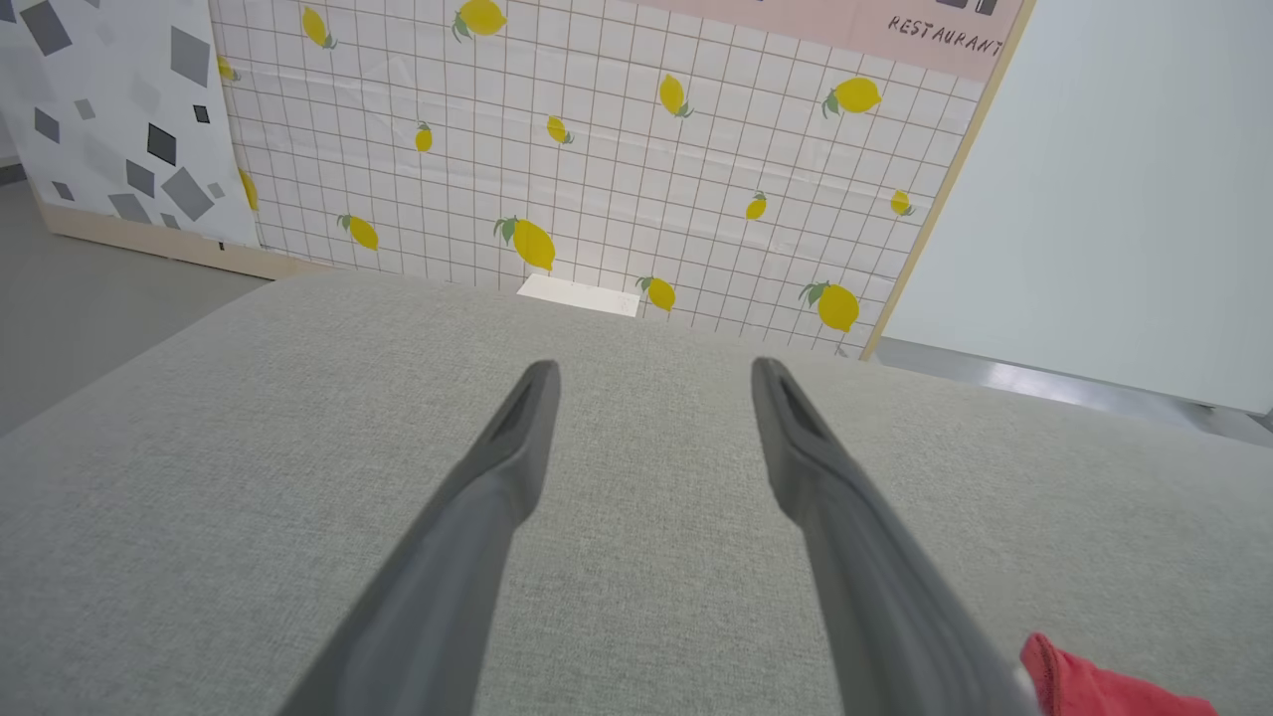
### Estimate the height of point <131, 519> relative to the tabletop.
It's 0.0 centimeters up.

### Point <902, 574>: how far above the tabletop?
It's 14.7 centimeters up.

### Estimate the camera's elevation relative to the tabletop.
It's 19.8 centimeters up.

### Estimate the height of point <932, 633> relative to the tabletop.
Its height is 14.8 centimeters.

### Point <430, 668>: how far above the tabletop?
It's 13.3 centimeters up.

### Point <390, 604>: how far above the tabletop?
It's 13.8 centimeters up.

